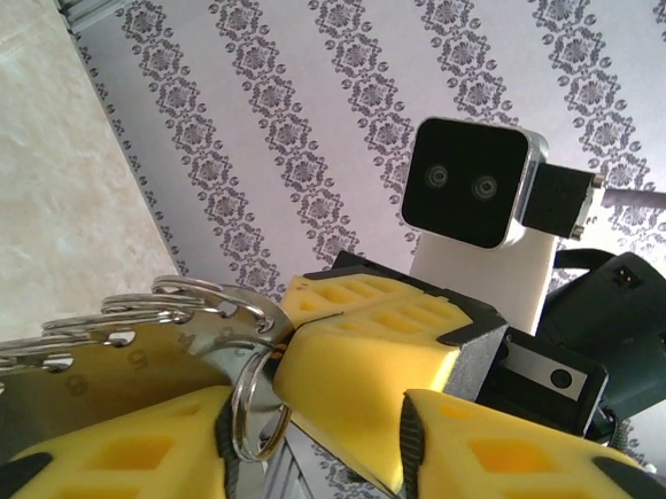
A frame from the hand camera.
Work out whether the spot at (544,447) or the spot at (38,193) is the more distant one. Answer in a sentence.
The farther one is the spot at (38,193).

Work out whether the spot at (480,139) or the spot at (659,374) is the more distant one. Answer in a sentence.
The farther one is the spot at (659,374).

Work out whether the spot at (333,430) or the spot at (333,170) is the more distant one. Answer in a sentence.
The farther one is the spot at (333,170).

What's the depth of the spot at (637,394) in this frame? Tell me briefly.
Depth: 20.5 centimetres.

I need the actual distance from the spot at (38,193) to the spot at (544,447), not the on-screen one. Tell me briefly.
47.4 centimetres or so.

Next, the distance between the spot at (333,170) and the spot at (659,374). Answer in a sentence.
It comes to 51.7 centimetres.

